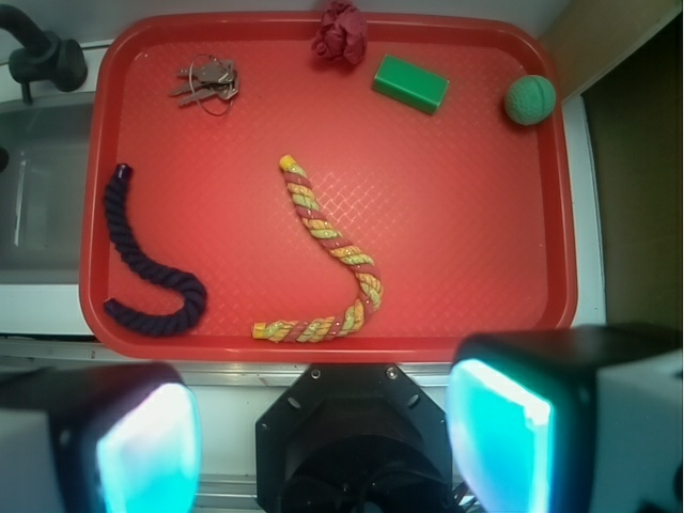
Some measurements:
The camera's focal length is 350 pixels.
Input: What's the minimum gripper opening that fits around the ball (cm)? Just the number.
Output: 4.4
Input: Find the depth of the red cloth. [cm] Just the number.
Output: 27.9
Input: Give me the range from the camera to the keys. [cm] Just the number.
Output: 30.6
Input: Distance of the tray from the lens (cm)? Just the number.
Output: 28.5
